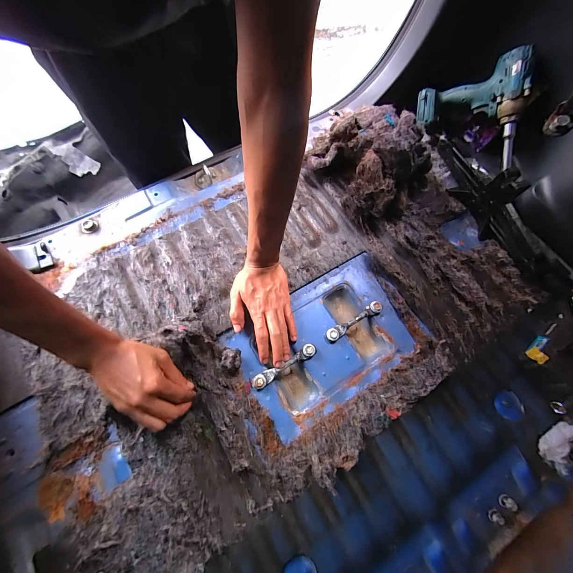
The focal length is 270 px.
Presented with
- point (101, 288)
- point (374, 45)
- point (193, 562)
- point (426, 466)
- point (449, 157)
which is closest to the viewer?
point (193, 562)

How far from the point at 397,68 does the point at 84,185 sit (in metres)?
1.401

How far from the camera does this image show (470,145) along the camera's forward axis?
65.7 cm

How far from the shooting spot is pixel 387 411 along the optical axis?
0.438 m

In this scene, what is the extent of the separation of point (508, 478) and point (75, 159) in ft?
5.692

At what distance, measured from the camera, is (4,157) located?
141.0 cm

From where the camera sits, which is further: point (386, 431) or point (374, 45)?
point (374, 45)

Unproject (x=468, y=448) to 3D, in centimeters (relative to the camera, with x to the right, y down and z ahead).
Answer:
(28.5, 25.5, 42.6)

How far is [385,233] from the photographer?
0.567 m

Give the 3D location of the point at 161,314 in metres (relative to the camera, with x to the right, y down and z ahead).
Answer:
(-0.223, 0.051, 0.487)

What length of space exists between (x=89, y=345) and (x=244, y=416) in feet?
0.814

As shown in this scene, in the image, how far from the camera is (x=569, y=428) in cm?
42.0

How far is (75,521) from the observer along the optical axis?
0.385 meters

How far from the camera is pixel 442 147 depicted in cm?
61.6

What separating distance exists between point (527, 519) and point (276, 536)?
15.89 inches

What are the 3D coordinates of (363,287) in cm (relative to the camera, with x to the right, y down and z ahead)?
(15.1, 0.2, 53.1)

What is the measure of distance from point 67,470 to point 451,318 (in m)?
0.678

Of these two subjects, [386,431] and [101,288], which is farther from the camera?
[101,288]

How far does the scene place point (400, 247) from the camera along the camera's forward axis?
0.550 m

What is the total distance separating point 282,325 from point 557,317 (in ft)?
1.639

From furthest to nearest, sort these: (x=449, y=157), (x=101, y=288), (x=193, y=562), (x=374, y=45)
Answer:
(x=374, y=45)
(x=449, y=157)
(x=101, y=288)
(x=193, y=562)

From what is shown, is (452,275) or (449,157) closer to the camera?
(452,275)

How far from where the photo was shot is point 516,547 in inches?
17.03
